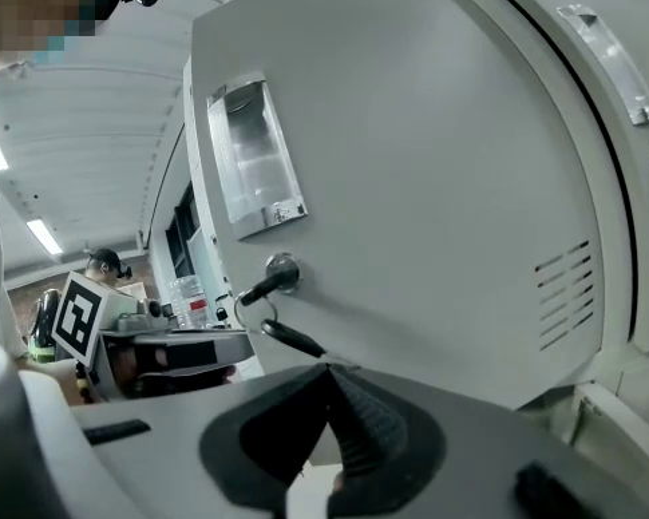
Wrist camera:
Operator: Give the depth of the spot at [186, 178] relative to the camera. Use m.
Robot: 2.191 meters.
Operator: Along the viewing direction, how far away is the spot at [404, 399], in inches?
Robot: 2.4 inches.
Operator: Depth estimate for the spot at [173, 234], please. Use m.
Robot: 3.072 meters.
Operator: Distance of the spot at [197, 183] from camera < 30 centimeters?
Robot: No.
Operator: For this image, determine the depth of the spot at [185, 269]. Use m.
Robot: 2.858 meters.
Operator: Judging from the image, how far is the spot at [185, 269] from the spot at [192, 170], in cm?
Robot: 308.9 centimeters.
